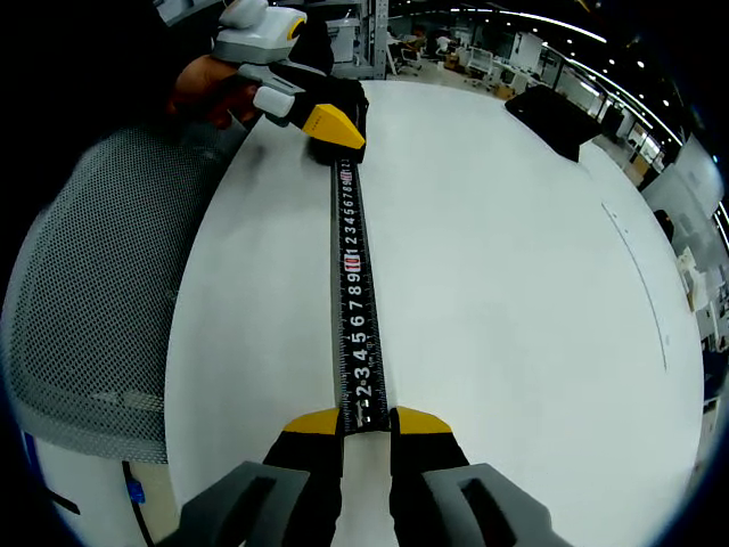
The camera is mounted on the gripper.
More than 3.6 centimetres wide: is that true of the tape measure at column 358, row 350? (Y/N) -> N
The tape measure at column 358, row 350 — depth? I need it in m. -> ~0.123 metres
